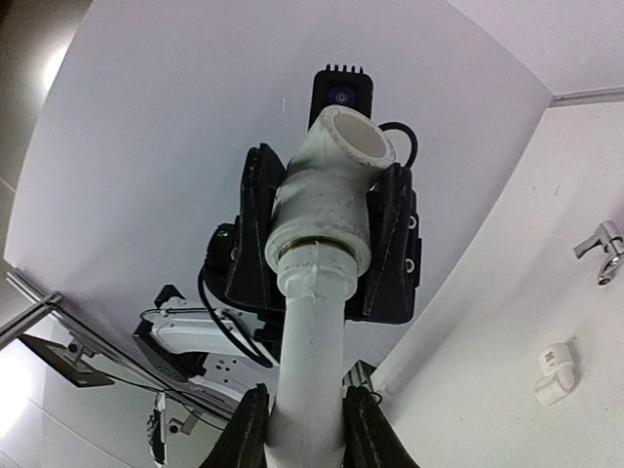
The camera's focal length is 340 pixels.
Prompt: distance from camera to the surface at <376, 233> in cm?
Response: Estimated at 12.1 cm.

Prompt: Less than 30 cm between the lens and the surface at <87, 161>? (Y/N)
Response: N

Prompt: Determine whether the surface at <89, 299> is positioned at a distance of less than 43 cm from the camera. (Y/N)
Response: N

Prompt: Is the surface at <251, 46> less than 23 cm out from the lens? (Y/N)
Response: N

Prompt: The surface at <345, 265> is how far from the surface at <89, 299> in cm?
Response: Roughly 80.4 cm in a straight line.

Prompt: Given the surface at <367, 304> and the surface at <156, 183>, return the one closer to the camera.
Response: Closer: the surface at <367, 304>

